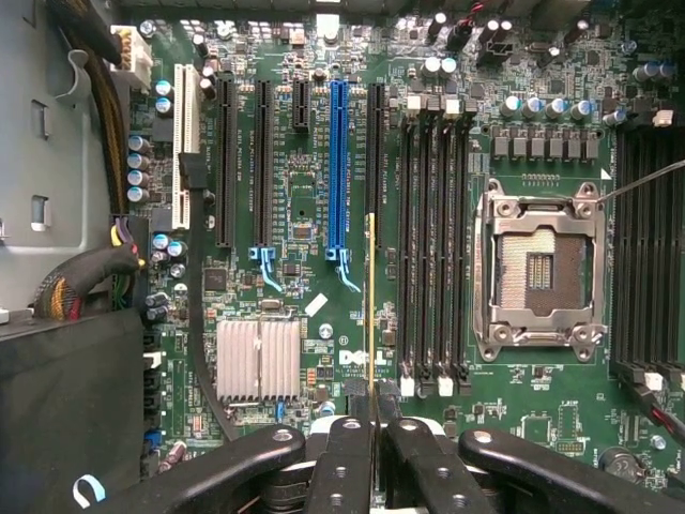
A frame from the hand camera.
### Need depth of pixel (91, 460) from the camera. [m] Round it. Leave out the unit.
0.16

### Let me know the depth of pixel (573, 399). [m] Round it. Leave out the unit.
0.24

### What's farther from the viewpoint: pixel (237, 457) or pixel (465, 221)?
pixel (465, 221)

